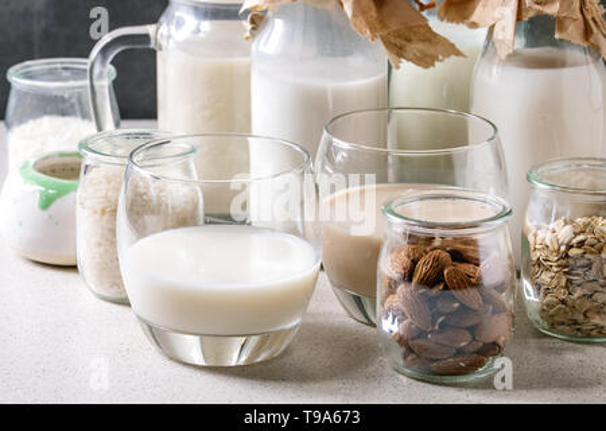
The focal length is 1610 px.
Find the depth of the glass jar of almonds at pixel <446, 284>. The depth is 32 in.
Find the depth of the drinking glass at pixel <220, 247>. The depth is 34 in.
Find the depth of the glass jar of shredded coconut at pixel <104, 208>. The depth is 37 in.
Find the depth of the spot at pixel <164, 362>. The depth is 34 in.
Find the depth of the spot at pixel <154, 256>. The depth is 33 in.
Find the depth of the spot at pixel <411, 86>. The depth is 41 in.
